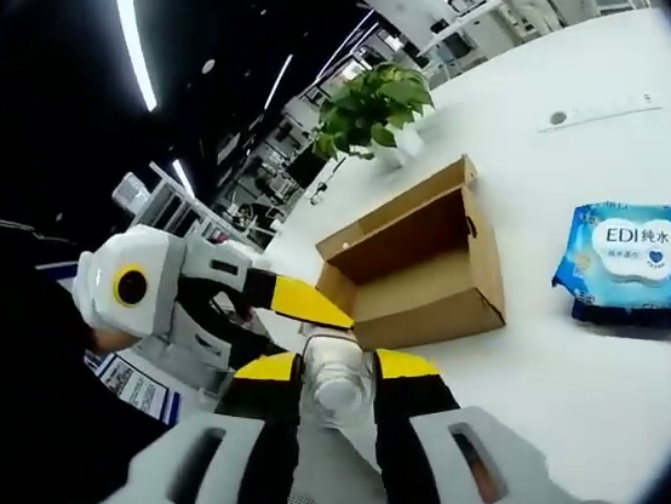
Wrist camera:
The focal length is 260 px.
Determine whether the spot at pixel (207, 69) or the spot at pixel (370, 90) is closer to the camera.
Answer:
The spot at pixel (370, 90).
Determine whether the spot at pixel (263, 202) or the spot at pixel (221, 424) is closer to the camera.
Answer:
The spot at pixel (221, 424).
Determine whether the spot at pixel (382, 367) or the spot at pixel (451, 221) is closer to the camera.
Answer:
The spot at pixel (382, 367).
Compute the norm of the vector from the spot at pixel (370, 90) to the spot at pixel (263, 202). A rough figure will do. Say it as you would aloud.
Answer:
Five hundred thirty-eight centimetres.
Looking at this photo, what's the depth of the spot at pixel (457, 247)? A rough figure will do. Say it as you would aloud.
Answer:
Thirty-five centimetres.
